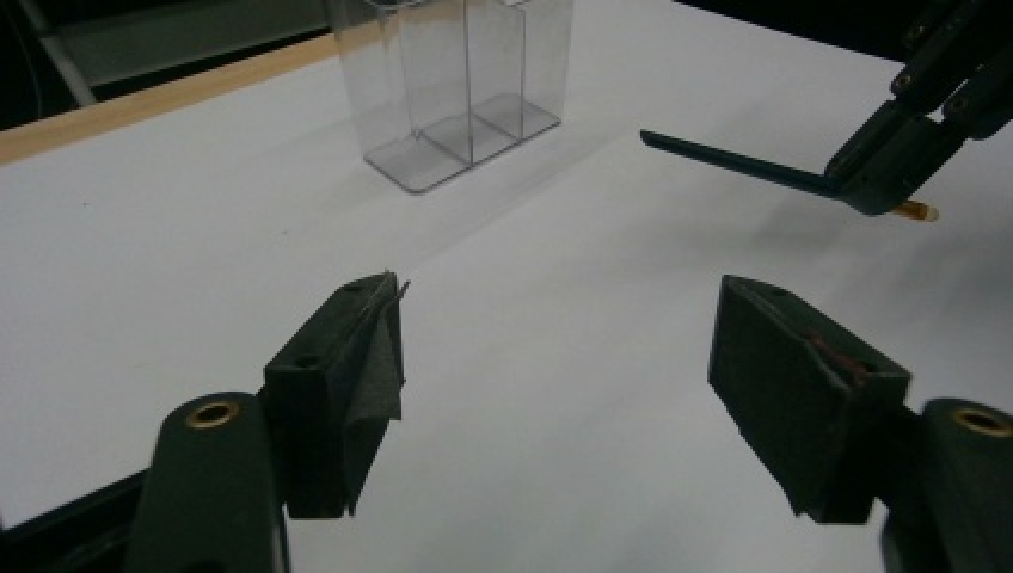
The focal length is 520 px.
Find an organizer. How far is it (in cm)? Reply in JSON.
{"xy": [452, 63], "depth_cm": 26.0}
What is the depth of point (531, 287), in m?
0.25
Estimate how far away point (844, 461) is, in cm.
6.8
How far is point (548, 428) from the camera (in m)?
0.20
